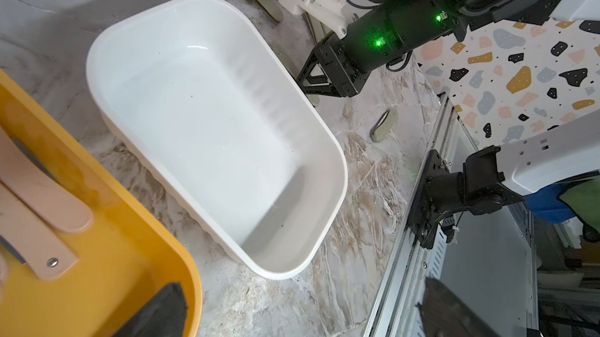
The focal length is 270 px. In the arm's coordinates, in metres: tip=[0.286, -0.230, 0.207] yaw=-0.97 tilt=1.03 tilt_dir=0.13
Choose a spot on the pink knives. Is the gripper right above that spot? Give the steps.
Pink knives: at (23, 176)
Going straight down, the gripper lands at: (191, 279)
Gap right in the image ≈ -0.109 m
Gap up in the image ≈ 0.061 m
Image right, in the arm's axes = (cos(yaw), sin(yaw)) = (cos(-0.97), sin(-0.97)) = (0.565, -0.825)
Image up, in the arm's axes = (-sin(yaw), cos(yaw)) = (0.825, 0.565)
Move = gap right * image right + gap up * image up = -0.109 * (0.565, -0.825) + 0.061 * (0.825, 0.565) = (-0.011, 0.124) m
New position = tip + move = (0.286, -0.230) + (-0.011, 0.124) = (0.275, -0.106) m
Distance to move = sqrt((-0.011)^2 + 0.124^2) = 0.124 m
Lined up (within 0.02 m)? 0.124 >= 0.02, so no
